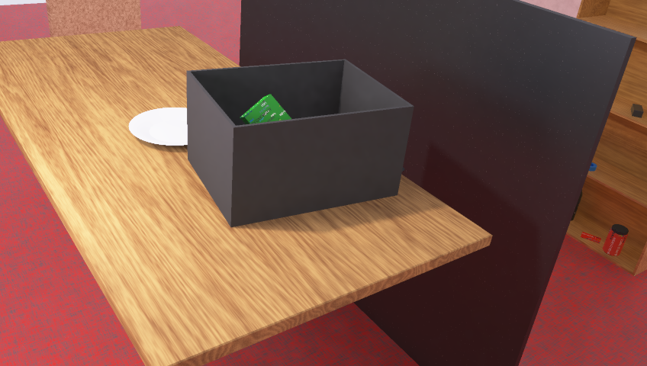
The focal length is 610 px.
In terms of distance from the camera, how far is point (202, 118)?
1.277 m

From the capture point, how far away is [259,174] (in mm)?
1185

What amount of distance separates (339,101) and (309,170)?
1.214 ft

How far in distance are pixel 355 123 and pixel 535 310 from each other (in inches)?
30.01

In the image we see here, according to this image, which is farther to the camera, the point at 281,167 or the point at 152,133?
the point at 152,133

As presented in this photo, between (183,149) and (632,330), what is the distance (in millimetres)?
1837

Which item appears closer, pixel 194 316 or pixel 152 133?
pixel 194 316

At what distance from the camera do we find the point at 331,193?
1.297m

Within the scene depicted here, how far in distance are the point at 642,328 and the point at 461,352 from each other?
0.921 meters

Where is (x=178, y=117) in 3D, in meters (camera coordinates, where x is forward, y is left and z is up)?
(1.618, 0.386, 0.173)

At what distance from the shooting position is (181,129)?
1.568m

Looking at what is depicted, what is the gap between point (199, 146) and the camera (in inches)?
52.45

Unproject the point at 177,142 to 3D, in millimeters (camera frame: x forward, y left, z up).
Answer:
(1504, 360, 101)

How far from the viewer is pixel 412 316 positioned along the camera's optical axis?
6.615ft

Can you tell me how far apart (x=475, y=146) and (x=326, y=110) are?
416 millimetres

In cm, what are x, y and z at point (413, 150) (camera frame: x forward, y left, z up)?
(183.4, -27.0, 9.7)

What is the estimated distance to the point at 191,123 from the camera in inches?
53.74

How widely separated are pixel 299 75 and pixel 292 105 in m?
0.077

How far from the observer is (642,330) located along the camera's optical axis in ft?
7.592

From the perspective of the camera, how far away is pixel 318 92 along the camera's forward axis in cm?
151.2

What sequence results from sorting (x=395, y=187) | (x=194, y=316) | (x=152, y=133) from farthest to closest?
(x=152, y=133) → (x=395, y=187) → (x=194, y=316)

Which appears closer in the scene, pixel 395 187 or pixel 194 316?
pixel 194 316

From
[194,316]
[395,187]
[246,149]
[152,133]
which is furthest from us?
[152,133]
